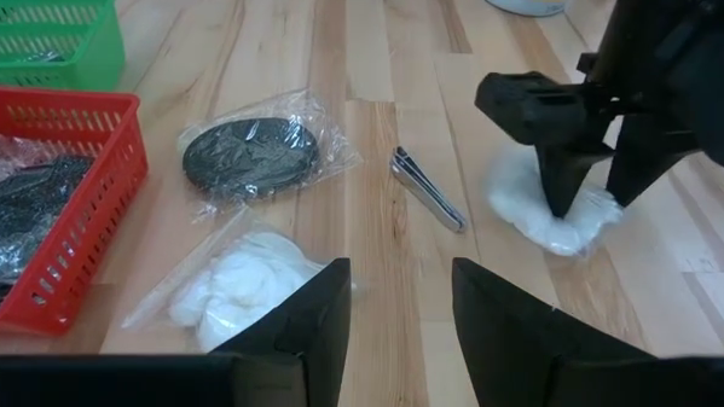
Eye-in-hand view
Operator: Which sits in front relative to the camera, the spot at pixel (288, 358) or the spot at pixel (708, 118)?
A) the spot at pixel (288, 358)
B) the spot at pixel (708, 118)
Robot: A
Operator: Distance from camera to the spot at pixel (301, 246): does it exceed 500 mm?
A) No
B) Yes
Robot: A
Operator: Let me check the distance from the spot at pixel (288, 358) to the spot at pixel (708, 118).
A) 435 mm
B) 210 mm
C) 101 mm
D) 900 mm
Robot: B
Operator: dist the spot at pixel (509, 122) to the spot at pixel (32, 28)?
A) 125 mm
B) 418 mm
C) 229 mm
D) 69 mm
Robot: B
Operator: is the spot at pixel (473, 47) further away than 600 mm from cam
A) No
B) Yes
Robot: A
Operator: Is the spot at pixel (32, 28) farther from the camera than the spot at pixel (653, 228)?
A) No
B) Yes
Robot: B
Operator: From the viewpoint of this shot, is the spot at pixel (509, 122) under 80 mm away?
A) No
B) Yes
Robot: A
